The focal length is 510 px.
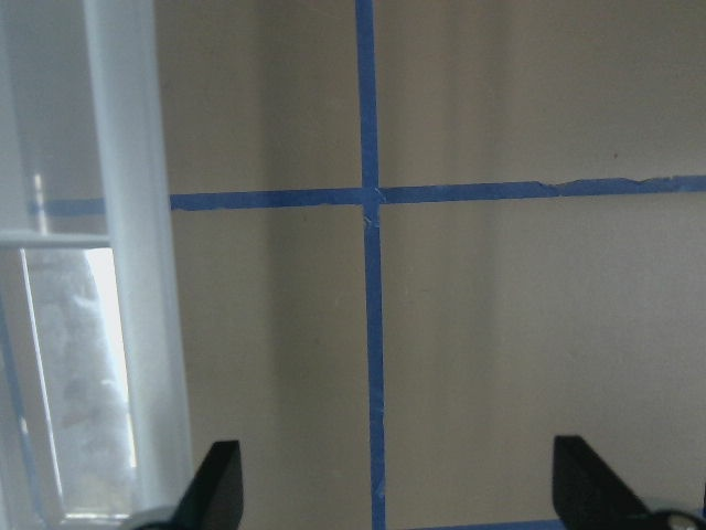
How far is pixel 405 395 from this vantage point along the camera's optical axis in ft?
1.116

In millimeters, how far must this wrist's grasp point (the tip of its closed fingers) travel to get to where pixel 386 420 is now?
190

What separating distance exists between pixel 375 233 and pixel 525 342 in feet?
0.405

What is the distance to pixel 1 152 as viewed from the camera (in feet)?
0.974

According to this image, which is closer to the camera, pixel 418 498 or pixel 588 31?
pixel 588 31

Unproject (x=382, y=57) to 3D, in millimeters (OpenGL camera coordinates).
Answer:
(13, 117, -293)

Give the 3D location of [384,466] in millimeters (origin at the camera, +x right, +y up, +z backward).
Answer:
(17, -141, -351)

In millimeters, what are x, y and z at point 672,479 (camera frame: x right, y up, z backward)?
(224, -156, -362)

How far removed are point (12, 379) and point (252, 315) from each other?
0.161 m

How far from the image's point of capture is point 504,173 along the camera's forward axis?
31.0cm

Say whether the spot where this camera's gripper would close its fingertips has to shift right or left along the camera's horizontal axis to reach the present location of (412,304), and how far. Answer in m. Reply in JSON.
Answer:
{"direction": "right", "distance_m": 0.023}

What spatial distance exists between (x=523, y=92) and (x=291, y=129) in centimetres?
13.8

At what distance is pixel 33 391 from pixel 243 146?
0.211m

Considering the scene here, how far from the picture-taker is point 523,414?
1.136ft

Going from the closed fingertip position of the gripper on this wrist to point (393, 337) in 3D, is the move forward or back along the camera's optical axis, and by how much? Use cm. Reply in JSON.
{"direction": "forward", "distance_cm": 17.1}

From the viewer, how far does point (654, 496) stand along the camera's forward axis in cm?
36.5

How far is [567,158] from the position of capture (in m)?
0.309

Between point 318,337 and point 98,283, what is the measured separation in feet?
0.459

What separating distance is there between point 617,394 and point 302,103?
28.1 cm

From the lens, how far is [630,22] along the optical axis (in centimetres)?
29.3

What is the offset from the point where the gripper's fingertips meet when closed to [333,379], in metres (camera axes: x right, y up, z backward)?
(-0.028, -0.018, -0.176)

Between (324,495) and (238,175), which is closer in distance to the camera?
(238,175)

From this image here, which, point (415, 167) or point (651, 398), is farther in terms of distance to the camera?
point (651, 398)

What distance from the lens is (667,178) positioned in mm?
314

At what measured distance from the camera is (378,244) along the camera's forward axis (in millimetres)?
317
